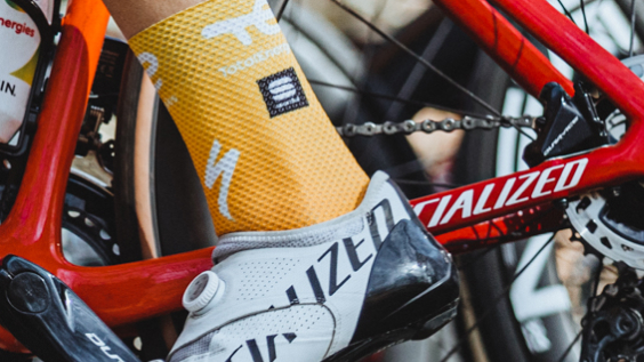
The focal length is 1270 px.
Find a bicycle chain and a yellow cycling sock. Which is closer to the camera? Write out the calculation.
Bicycle chain: pixel (436, 125), depth ≈ 91.7 cm
Yellow cycling sock: pixel (248, 117), depth ≈ 76.2 cm
Compare the depths: 76.2 < 91.7
Answer: yellow cycling sock
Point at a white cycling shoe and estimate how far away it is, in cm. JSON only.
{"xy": [265, 340], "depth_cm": 74.3}
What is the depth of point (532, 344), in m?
1.138
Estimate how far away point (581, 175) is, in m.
0.812
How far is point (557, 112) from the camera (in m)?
0.824
